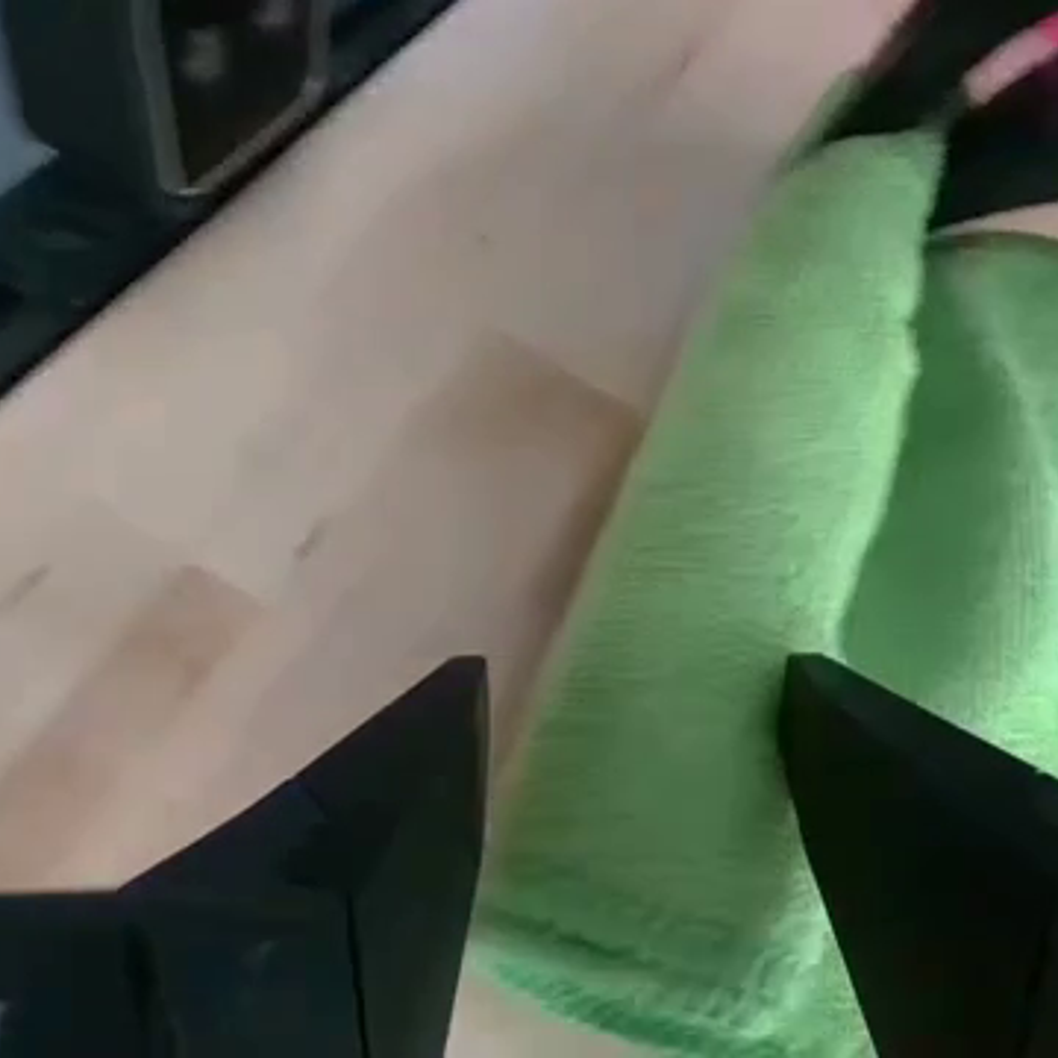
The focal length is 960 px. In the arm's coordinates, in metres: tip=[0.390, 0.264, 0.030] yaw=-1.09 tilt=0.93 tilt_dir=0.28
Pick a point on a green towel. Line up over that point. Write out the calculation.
Green towel: pixel (909, 545)
Going straight down, the gripper lands at: (643, 706)
Offset right in the image: about 0.055 m
Offset up in the image: about 0.040 m
Image right, in the arm's axes = (cos(yaw), sin(yaw)) = (cos(-1.09), sin(-1.09)) = (0.462, -0.887)
Image up, in the arm's axes = (-sin(yaw), cos(yaw)) = (0.887, 0.462)
Move = offset right * image right + offset up * image up = 0.055 * (0.462, -0.887) + 0.040 * (0.887, 0.462) = (0.061, -0.030) m
Target = tip + move = (0.390, 0.264) + (0.061, -0.030) = (0.451, 0.234) m
Distance to move = sqrt(0.061^2 + (-0.030)^2) = 0.068 m
Lined up already (within 0.02 m)? 0.068 >= 0.02, so no
